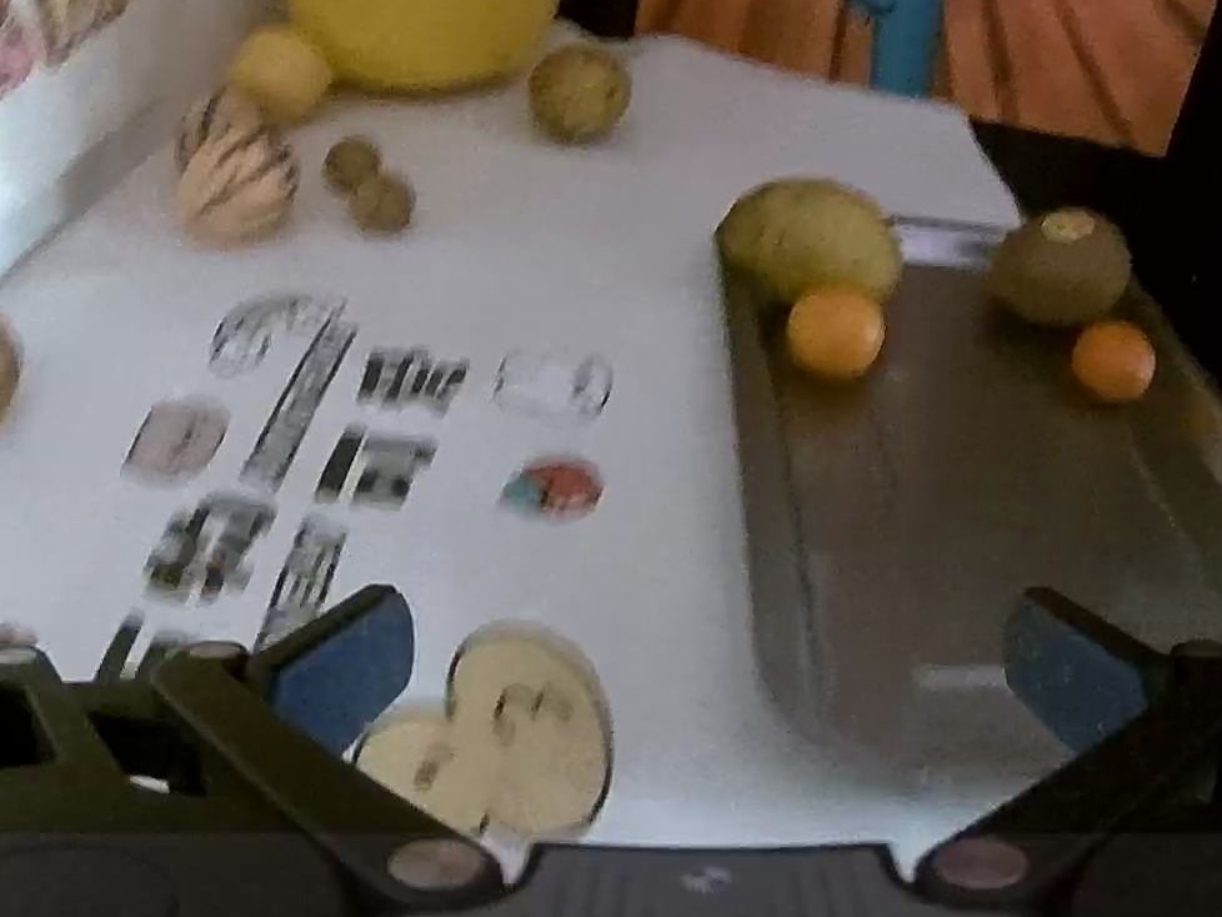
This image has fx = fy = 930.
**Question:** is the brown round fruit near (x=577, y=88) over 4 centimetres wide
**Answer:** yep

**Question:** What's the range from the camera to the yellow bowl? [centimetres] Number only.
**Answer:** 47.0

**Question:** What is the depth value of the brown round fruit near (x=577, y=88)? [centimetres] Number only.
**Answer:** 47.1

